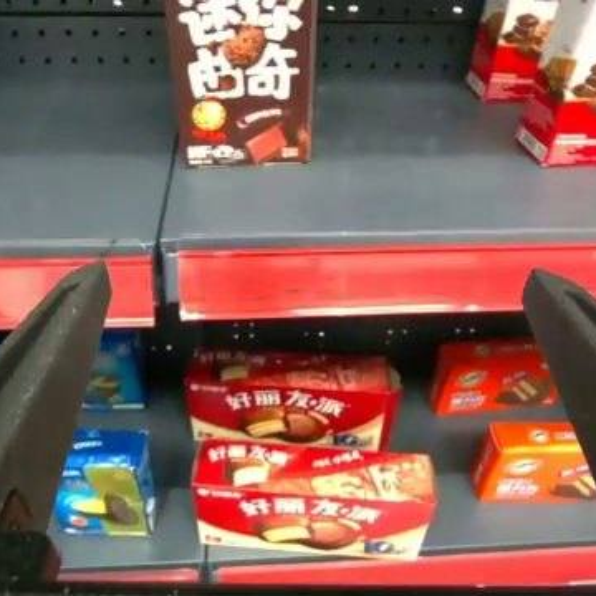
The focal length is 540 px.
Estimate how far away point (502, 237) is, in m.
0.312
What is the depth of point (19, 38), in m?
0.474
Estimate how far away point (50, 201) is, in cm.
32.9
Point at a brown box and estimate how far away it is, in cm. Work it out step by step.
Position in the image: (244, 75)
Edges: (176, 83), (312, 83)
Span in the image = 312 - 176 = 136 px
Actual span ≈ 8.4 cm
Depth = focal length · actual span / span in the image = 540 · 8.4 / 136 = 33.4 cm
